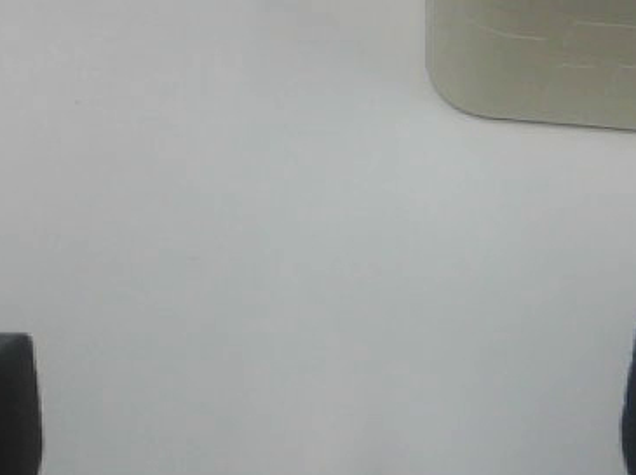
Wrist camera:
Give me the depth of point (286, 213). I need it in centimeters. 39.2 cm
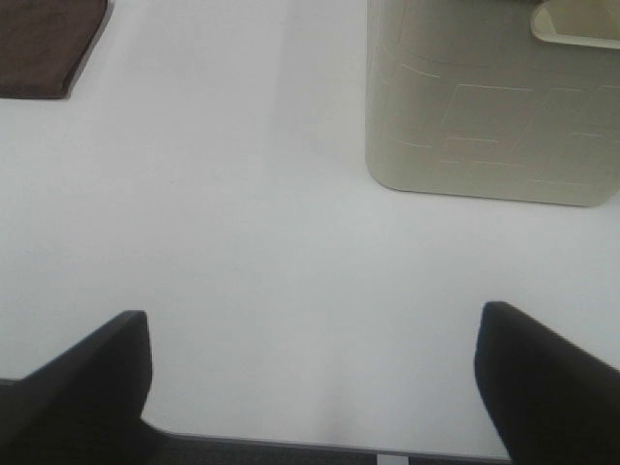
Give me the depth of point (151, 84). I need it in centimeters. 48.9 cm
